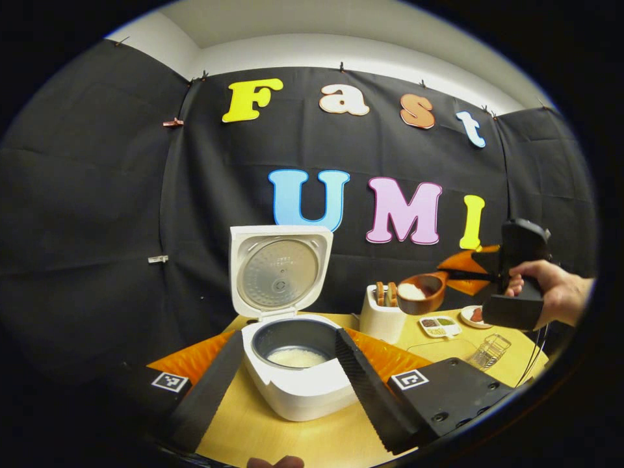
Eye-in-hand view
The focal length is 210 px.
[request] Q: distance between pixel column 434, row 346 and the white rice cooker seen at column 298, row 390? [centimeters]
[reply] 53.6 cm.
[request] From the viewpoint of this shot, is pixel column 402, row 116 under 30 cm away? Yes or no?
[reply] No.
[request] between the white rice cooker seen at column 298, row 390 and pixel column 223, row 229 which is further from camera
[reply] Pixel column 223, row 229.
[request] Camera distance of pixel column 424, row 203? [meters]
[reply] 0.793 m.
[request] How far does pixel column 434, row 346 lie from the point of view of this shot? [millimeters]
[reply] 492 mm.
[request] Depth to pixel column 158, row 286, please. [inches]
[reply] 27.1 in.
